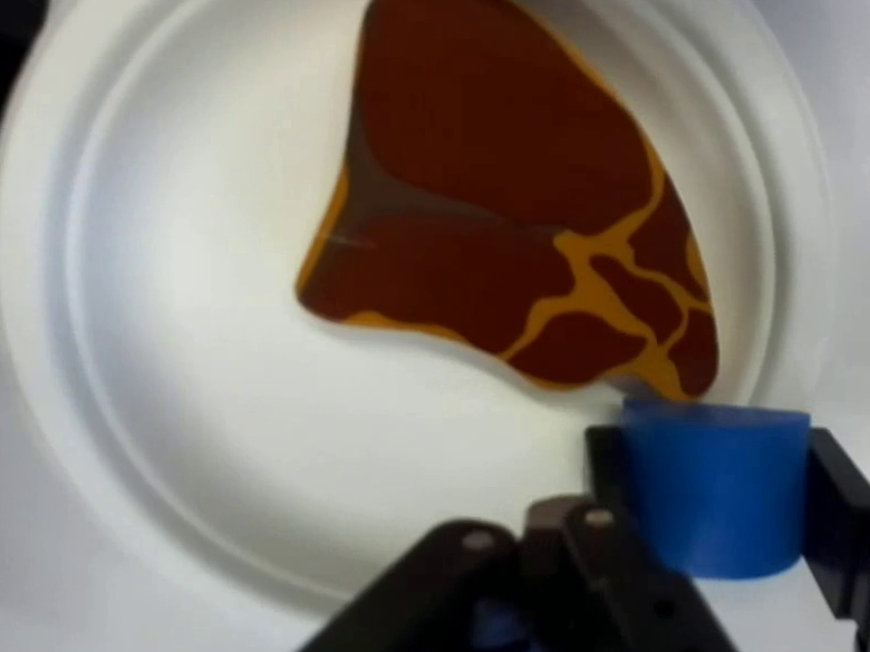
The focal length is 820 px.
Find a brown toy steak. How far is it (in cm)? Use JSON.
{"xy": [505, 198], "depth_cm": 16.3}
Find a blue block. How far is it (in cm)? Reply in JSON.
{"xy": [717, 493], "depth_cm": 14.5}
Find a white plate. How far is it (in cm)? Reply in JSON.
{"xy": [204, 465], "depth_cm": 17.9}
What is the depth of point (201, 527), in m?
0.18
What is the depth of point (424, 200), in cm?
16.4
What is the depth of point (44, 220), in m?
0.16
